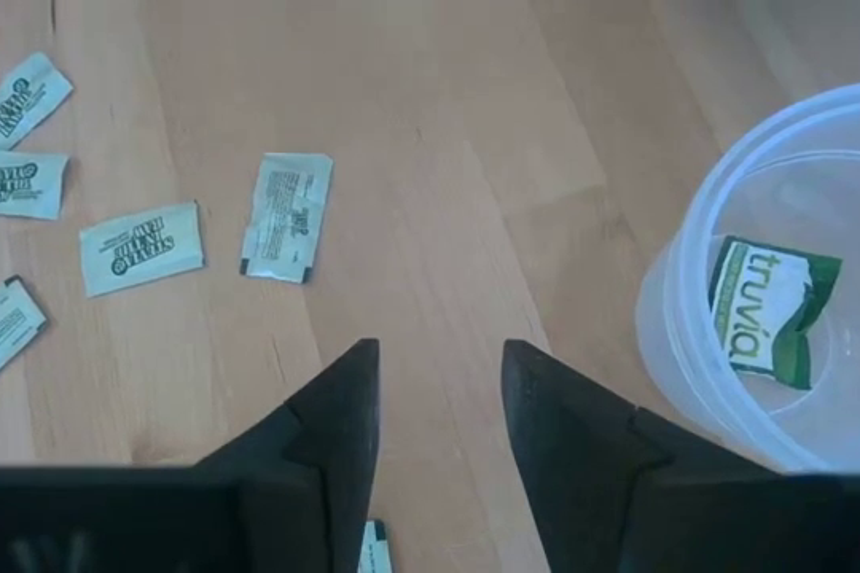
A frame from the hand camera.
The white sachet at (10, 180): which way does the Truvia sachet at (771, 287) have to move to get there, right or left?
left

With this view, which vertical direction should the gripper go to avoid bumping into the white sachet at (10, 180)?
down

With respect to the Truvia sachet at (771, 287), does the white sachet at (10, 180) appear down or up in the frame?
up

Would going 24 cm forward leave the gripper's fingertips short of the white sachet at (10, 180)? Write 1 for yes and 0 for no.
0

